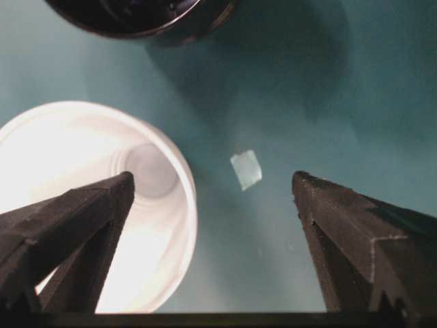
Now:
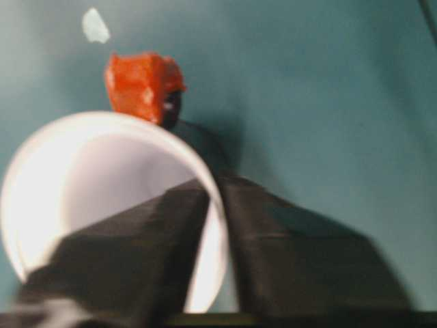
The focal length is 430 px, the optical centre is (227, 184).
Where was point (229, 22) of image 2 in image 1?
out of view
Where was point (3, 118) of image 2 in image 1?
out of view
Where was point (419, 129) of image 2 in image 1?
out of view
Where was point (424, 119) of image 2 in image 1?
out of view
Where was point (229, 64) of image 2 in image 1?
out of view
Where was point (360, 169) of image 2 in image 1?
out of view
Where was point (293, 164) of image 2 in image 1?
out of view
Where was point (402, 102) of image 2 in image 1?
out of view
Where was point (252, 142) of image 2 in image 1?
out of view
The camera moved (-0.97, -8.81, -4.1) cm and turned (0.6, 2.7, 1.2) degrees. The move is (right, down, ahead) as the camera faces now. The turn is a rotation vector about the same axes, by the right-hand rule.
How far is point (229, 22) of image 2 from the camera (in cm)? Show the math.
Same point in image 1: out of view, so can't triangulate
Depth ≈ 21.3 cm
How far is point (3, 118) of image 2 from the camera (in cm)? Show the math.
Same point in image 1: out of view, so can't triangulate
Depth ≈ 23.4 cm
